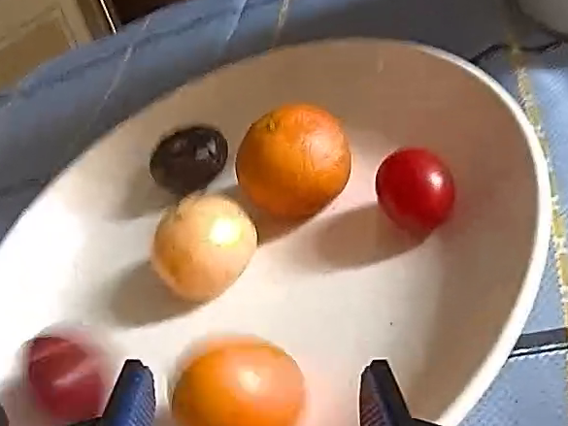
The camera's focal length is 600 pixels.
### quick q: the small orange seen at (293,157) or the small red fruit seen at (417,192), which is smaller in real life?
the small red fruit

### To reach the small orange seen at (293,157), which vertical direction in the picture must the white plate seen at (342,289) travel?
up

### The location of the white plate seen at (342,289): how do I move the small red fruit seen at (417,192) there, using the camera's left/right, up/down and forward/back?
left 2.5 cm, down 3.5 cm, forward 1.4 cm

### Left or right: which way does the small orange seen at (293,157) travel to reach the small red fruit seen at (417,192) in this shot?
right

